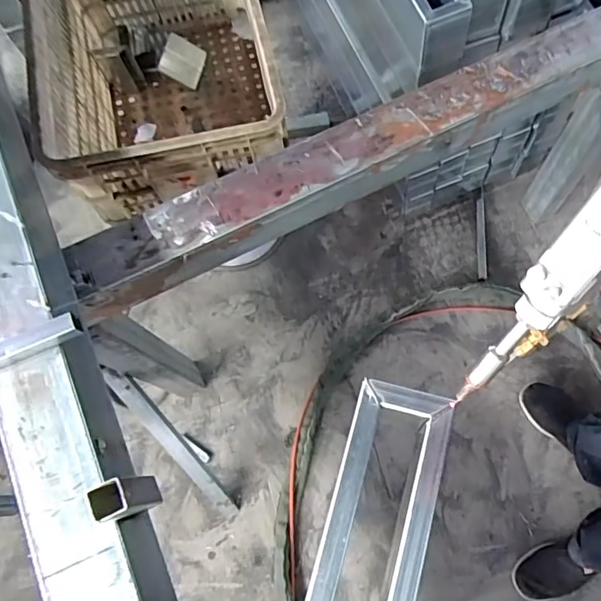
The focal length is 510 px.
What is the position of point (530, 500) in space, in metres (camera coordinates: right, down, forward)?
(0.543, 0.472, 1.103)

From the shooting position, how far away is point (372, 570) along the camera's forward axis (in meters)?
1.092

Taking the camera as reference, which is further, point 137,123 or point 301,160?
point 137,123

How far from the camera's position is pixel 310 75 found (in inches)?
62.16

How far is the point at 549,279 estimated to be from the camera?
303mm

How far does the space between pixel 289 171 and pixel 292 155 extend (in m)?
0.023

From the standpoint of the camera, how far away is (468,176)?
127.2 cm

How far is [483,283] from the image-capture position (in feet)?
4.190

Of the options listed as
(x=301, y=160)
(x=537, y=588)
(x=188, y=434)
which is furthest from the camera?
(x=188, y=434)

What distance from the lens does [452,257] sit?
4.373 ft

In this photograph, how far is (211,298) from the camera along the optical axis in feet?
4.429

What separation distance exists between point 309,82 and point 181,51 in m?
0.542

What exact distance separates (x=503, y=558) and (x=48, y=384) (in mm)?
1004

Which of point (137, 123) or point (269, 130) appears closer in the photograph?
point (269, 130)

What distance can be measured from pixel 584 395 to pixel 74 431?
3.689 ft

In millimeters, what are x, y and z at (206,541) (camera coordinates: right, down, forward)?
(-206, 544, 1146)

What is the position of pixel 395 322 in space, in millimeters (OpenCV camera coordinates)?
(248, 57, 1269)

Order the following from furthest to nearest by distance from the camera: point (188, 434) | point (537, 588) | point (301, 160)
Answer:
point (188, 434)
point (537, 588)
point (301, 160)

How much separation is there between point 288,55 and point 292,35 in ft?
0.324

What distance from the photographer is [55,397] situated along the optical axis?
1.749 feet

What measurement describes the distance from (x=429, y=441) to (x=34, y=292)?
1.444 ft

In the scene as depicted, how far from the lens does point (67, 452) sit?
51.2cm

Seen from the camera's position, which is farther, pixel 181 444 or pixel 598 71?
pixel 181 444
